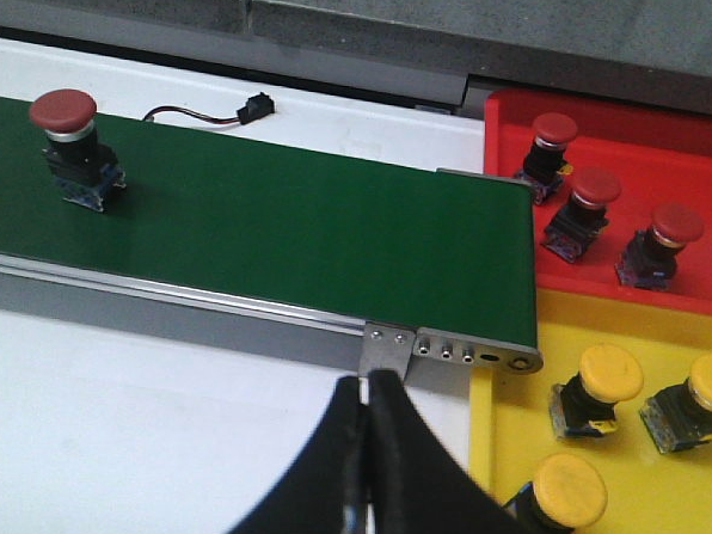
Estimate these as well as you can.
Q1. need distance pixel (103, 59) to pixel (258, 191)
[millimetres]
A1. 333 mm.

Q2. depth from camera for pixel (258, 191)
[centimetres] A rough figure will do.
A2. 44 cm.

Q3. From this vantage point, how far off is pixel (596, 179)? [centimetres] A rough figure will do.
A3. 46 cm.

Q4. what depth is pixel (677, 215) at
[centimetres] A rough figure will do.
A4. 44 cm.

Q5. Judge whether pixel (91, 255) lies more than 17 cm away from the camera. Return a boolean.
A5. True

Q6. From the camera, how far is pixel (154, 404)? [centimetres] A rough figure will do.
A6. 40 cm.

